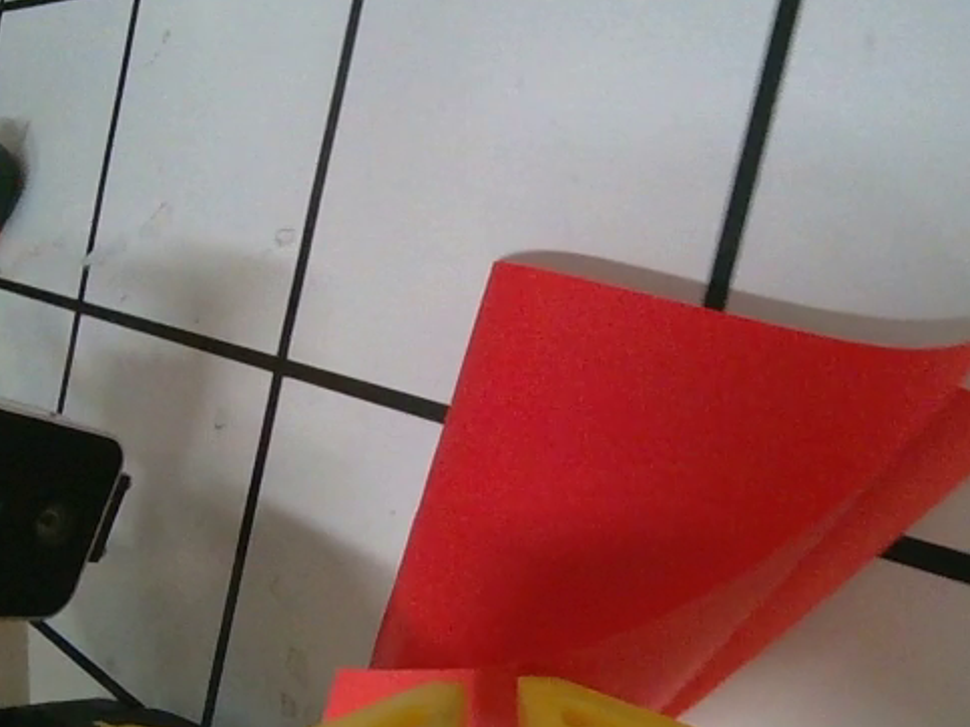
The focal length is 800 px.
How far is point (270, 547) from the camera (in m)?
0.185
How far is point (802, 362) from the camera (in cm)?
11.4
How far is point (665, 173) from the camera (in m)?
0.132
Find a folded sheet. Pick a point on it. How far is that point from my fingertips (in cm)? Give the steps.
Where the fingertips would meet: at (488, 720), depth ≈ 9.3 cm
Folded sheet: at (693, 460), depth ≈ 12.2 cm
Forward = object depth - fingertip depth = 12.2 - 9.3 = 2.9 cm
Right of the fingertips ≈ 3.2 cm
Down from the fingertips ≈ -2.9 cm
Total distance = √(forward² + right² + down²) = √(2.9² + 3.2² + (-2.9)²) = 5.2 cm
